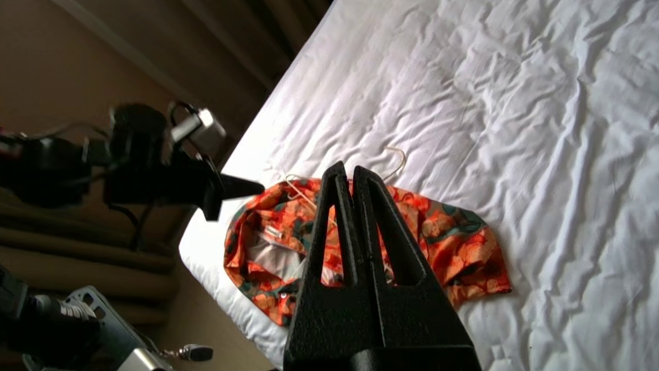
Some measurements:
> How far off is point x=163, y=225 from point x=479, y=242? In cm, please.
Point x=479, y=242 and point x=163, y=225 are 157.5 centimeters apart.
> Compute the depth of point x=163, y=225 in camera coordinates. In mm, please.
The distance from the camera to point x=163, y=225 is 1749 millimeters.
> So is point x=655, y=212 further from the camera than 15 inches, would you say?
yep
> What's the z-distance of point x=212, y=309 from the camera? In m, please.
The depth of point x=212, y=309 is 1.572 meters.
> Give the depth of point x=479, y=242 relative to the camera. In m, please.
The camera sees point x=479, y=242 at a depth of 0.621 meters.
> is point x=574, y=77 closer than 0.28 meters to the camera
nope
